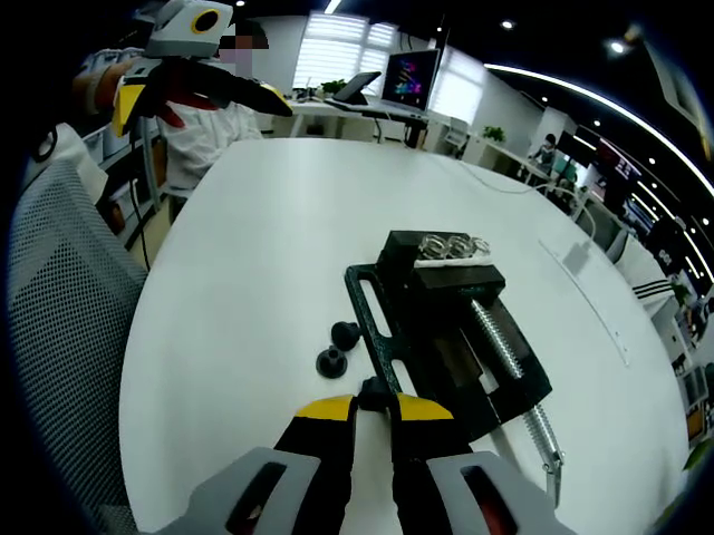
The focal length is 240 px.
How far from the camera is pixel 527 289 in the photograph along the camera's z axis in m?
0.24

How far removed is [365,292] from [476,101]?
5130 mm

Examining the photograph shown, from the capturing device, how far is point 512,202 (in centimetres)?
49.5

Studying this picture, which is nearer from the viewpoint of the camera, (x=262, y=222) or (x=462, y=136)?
(x=262, y=222)

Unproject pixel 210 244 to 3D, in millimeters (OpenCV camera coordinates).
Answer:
(-148, -36, 182)

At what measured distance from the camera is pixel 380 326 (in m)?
0.16

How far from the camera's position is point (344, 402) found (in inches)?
3.75

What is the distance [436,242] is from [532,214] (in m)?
0.52

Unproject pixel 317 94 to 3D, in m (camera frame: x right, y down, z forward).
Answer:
(-0.667, -2.425, 2.251)

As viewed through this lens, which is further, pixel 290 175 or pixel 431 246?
pixel 290 175

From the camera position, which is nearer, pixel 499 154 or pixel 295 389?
pixel 295 389

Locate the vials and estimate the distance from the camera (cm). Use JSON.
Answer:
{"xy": [446, 244], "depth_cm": 16.0}

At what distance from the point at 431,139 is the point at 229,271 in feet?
14.92

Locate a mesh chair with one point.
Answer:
(67, 333)

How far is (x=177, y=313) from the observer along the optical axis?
129mm

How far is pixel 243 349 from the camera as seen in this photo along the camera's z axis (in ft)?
0.42

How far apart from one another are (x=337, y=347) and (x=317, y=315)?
1.10 inches

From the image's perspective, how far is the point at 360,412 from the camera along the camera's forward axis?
0.12 meters

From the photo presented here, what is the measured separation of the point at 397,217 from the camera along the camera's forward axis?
278 mm
